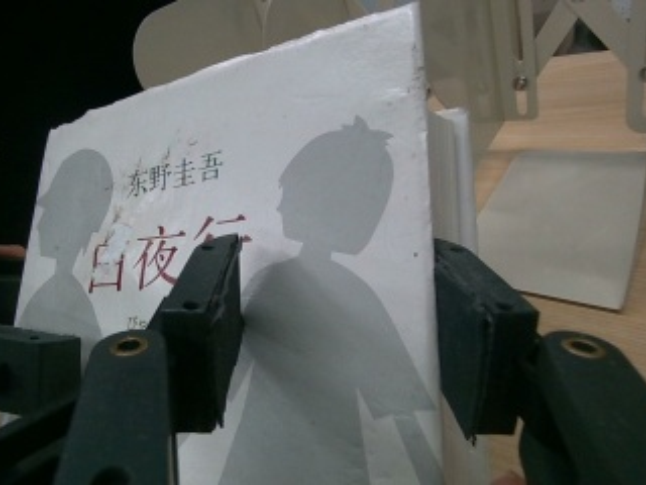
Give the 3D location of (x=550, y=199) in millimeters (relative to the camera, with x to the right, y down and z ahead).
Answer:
(135, -26, 273)

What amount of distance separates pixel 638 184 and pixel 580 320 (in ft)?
0.337

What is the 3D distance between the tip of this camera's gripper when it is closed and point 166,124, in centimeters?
7.3

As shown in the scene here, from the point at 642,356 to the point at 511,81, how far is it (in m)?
0.192

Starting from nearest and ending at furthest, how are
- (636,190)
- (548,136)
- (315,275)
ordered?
(315,275)
(636,190)
(548,136)

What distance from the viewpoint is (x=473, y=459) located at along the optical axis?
0.095m

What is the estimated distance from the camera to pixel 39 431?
2.17 inches

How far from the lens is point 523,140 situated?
13.16 inches

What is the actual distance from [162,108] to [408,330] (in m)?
0.112

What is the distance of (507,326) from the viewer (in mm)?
69

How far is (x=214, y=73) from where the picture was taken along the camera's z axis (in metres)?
0.130

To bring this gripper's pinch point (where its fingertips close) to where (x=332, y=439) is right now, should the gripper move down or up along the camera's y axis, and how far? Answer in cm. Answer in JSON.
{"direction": "down", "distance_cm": 3.1}

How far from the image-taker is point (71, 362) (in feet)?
0.359

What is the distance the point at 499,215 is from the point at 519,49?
0.356ft

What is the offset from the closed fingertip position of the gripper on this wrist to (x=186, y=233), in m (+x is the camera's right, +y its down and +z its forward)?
(-0.037, -0.009, 0.003)

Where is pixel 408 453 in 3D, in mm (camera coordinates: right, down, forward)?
(15, 38, 79)

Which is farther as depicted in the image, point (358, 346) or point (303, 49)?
point (303, 49)

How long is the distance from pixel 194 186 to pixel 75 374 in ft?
0.193

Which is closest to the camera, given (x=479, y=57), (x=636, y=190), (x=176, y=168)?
(x=176, y=168)

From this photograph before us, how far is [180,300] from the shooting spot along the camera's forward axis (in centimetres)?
7.0

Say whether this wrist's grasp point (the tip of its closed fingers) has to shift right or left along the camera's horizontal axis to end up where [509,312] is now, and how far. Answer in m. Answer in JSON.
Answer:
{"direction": "right", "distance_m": 0.028}

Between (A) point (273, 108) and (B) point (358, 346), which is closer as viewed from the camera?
(B) point (358, 346)

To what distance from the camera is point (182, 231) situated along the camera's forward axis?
0.116 metres

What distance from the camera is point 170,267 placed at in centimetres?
11.4

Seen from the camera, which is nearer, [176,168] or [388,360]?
[388,360]

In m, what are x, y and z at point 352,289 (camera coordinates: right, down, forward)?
(0.006, 0.009, 0.088)
